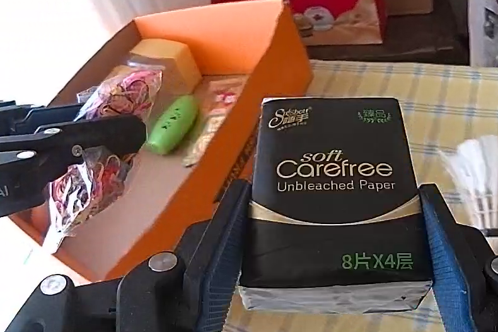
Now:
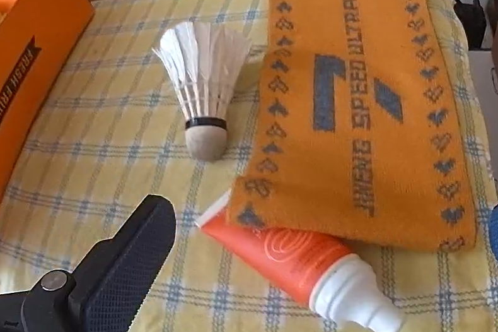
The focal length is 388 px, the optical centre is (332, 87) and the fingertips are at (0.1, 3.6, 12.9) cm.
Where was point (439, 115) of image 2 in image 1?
out of view
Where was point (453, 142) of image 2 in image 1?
out of view
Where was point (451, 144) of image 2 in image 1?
out of view
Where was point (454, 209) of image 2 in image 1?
out of view
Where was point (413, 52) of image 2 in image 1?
out of view
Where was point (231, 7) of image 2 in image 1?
[479, 101]
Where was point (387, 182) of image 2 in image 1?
out of view
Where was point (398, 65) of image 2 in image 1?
out of view
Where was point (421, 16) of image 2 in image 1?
out of view
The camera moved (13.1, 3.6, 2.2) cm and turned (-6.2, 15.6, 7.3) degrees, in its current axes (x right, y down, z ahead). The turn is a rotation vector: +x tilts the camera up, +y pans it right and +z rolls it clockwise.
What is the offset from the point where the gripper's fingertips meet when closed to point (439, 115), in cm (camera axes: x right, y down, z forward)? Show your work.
Same point in image 1: out of view, so can't triangulate
Estimated depth ≈ 22.9 cm
Right of the camera ≈ 6.5 cm
Down from the camera ≈ 1.7 cm
From the fingertips = (right, down, depth) - fingertips = (6.5, 1.7, 22.9) - (0.1, 3.6, 12.9) = (6.4, -1.9, 10.0) cm
Between the fingers? no
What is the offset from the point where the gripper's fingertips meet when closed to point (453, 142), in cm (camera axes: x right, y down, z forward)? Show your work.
Same point in image 1: out of view, so can't triangulate
Estimated depth ≈ 21.7 cm
Right of the camera ≈ 7.0 cm
Down from the camera ≈ 3.2 cm
From the fingertips = (right, down, depth) - fingertips = (7.0, 3.2, 21.7) - (0.1, 3.6, 12.9) = (6.9, -0.4, 8.8) cm
Between the fingers? no
